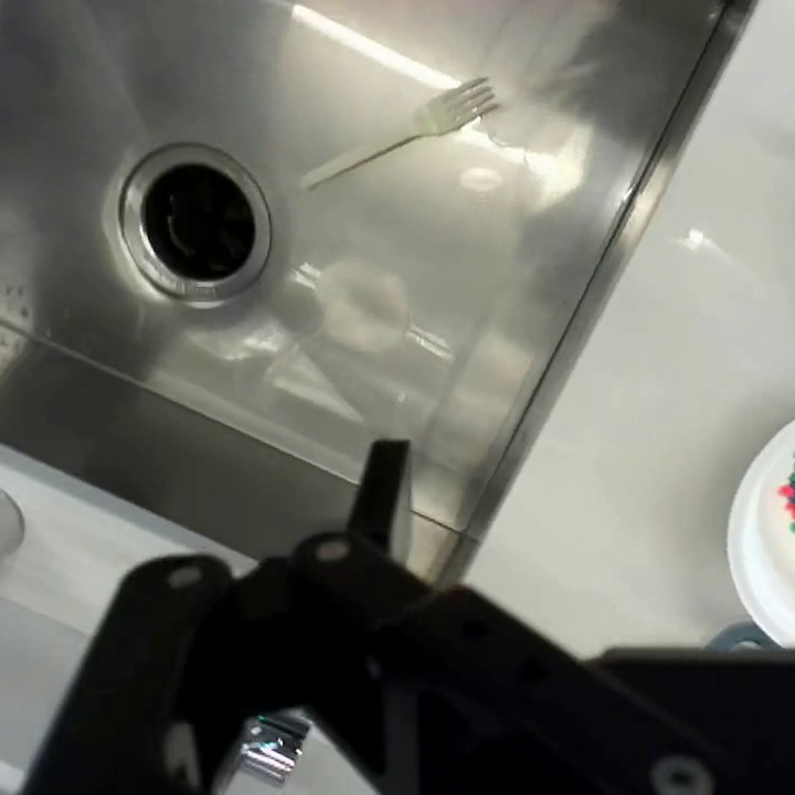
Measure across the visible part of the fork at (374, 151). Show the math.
Actual size ≈ 15.0 cm
Edges: (304, 189), (492, 88)
Apparent size = sqrt((492 - 304)^2 + (189 - 88)^2) = 213 px
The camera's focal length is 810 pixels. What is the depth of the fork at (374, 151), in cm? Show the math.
Depth = focal length * actual size / apparent size = 810 * 15.0 / 213 = 57.0 cm
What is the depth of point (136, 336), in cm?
63.8
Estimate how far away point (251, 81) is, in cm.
56.1
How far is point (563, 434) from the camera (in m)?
0.436
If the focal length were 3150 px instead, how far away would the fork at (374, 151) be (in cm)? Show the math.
Depth = focal length * actual size / apparent size = 3150 * 15.0 / 213 = 221.8 cm
